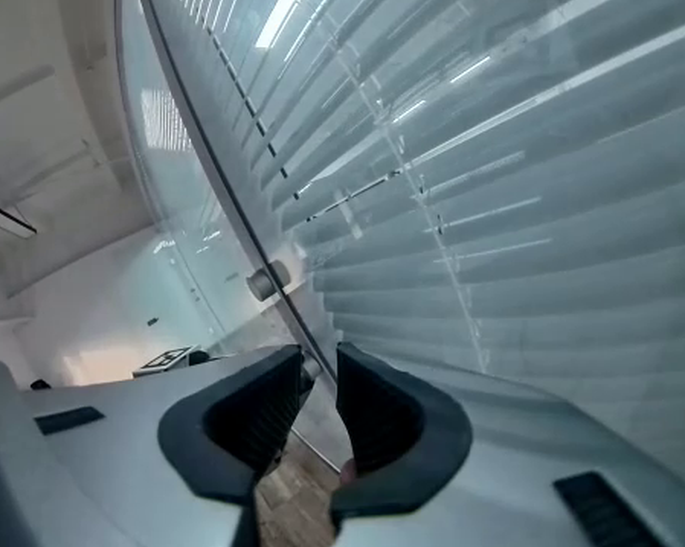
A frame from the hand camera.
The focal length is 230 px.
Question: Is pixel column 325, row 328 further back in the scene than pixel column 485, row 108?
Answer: yes

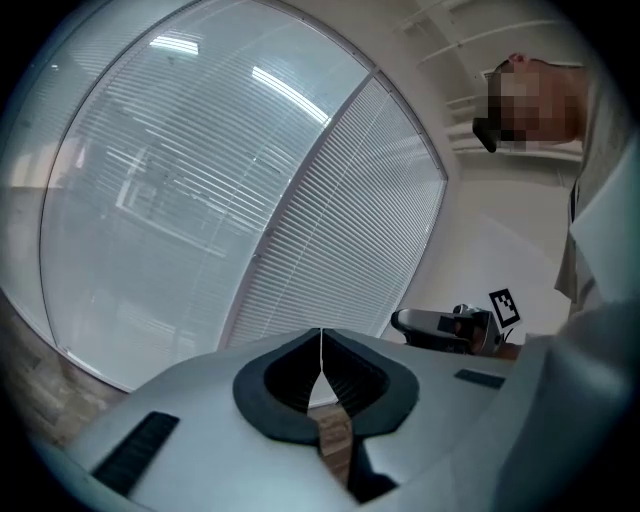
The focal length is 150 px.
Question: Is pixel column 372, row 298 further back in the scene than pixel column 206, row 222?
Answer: yes

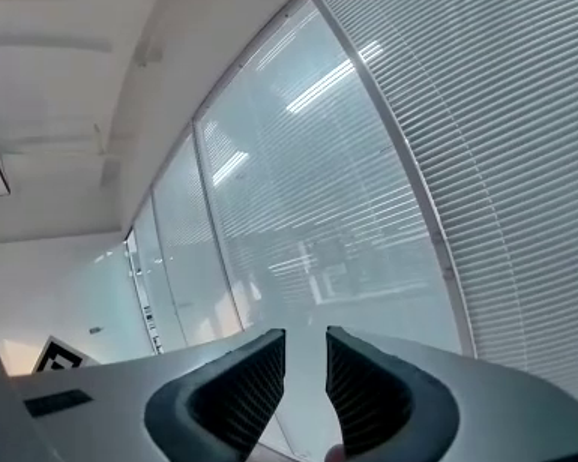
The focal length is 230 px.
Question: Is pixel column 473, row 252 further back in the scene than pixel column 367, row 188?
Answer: no

